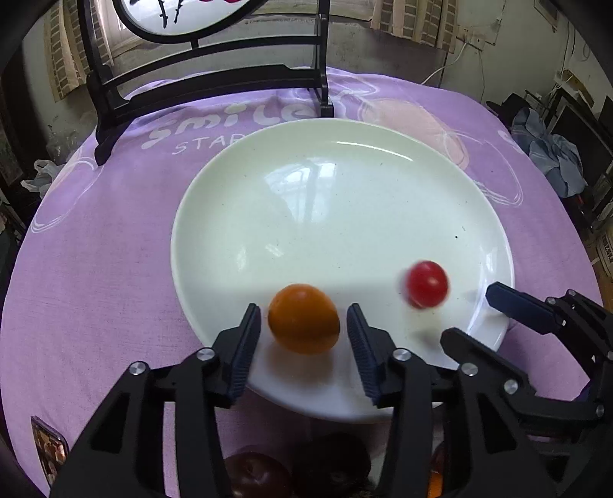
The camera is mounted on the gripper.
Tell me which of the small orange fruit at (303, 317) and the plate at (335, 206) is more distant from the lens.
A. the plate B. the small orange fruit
A.
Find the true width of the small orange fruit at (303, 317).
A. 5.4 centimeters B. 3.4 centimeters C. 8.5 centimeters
B.
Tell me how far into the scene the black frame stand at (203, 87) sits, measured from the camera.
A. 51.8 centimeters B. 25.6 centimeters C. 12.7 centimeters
B.
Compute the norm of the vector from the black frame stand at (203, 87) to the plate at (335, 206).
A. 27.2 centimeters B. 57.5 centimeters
A.
